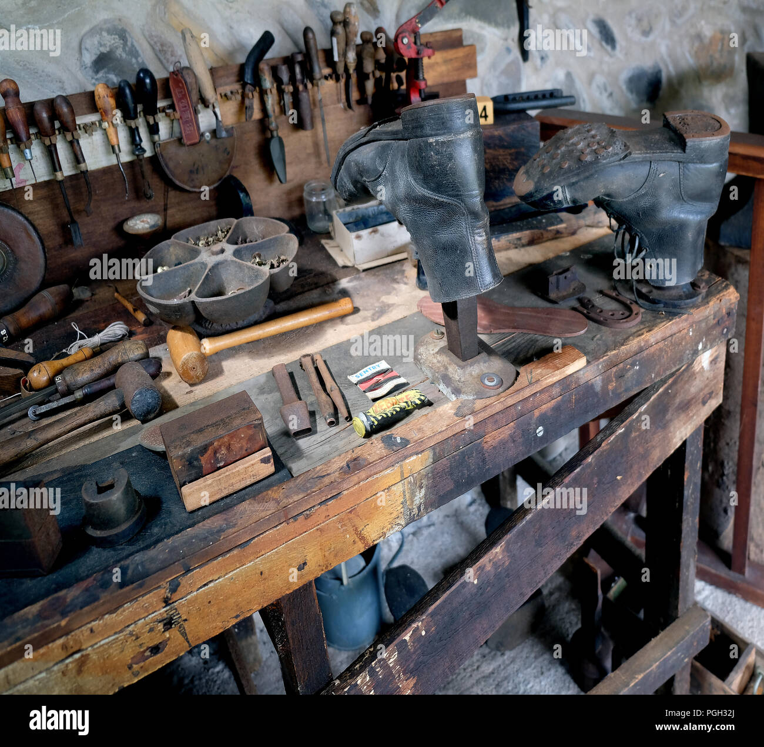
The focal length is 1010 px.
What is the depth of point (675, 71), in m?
2.46
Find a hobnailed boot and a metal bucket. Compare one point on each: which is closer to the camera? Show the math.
Hobnailed boot: at (641, 187), depth ~ 146.4 cm
Metal bucket: at (352, 601), depth ~ 204.3 cm
Compare the depths: 146.4 < 204.3
Closer: hobnailed boot
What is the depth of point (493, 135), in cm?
192.5
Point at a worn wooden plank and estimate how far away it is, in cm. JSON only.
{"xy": [533, 542], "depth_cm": 151.1}
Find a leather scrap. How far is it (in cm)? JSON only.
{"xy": [514, 319], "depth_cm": 154.7}
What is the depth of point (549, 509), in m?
1.51
